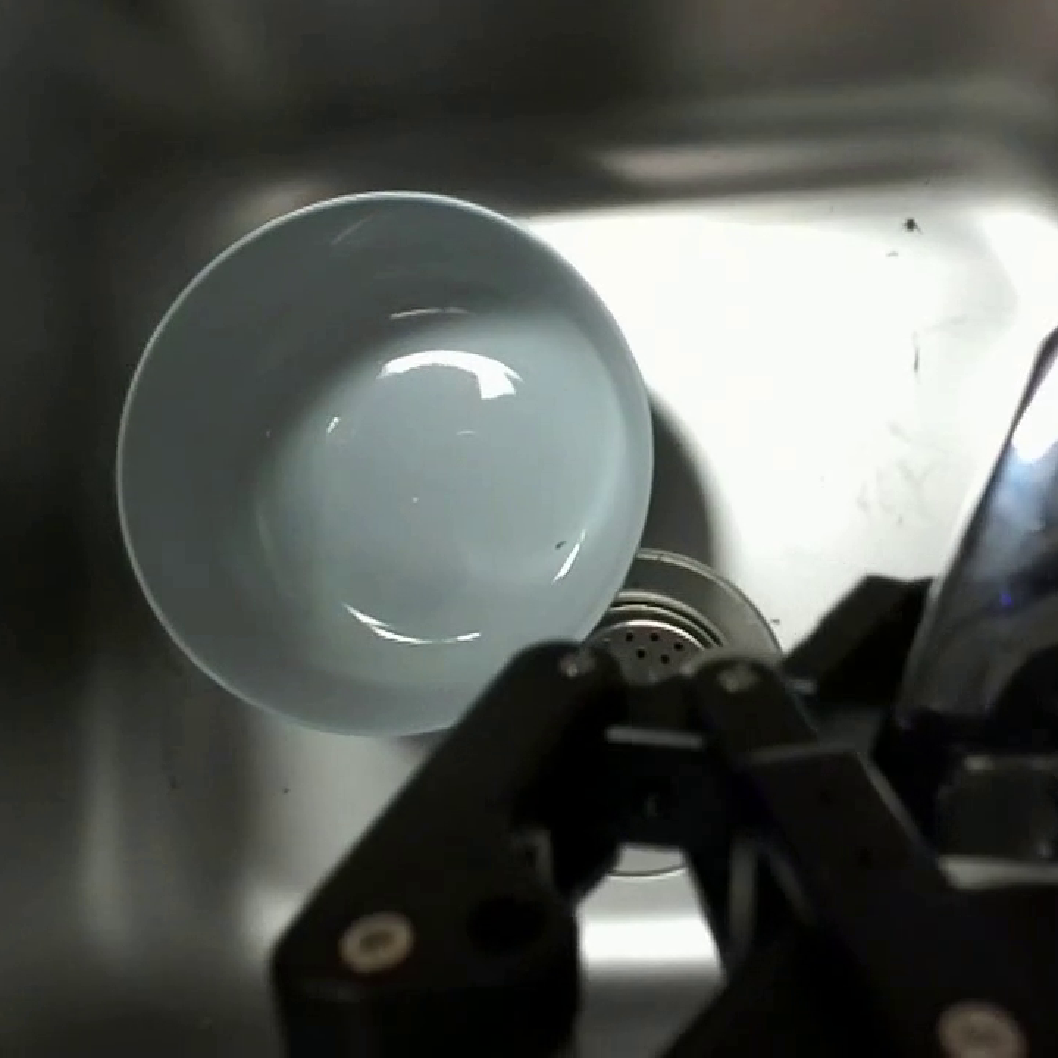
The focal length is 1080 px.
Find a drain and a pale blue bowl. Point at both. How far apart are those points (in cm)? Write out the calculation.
Drain: pixel (653, 639), depth ≈ 41.2 cm
Pale blue bowl: pixel (385, 456), depth ≈ 42.1 cm
Gap in the image plane ≈ 12.7 cm
Depth gap = 42.1 - 41.2 = 0.9 cm
Total distance = √(gap in the image plane² + depth gap²) = √(12.7² + 0.9²) = 12.7 cm
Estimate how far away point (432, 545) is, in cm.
41.6
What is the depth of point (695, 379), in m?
0.420
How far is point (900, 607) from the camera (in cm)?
14.6
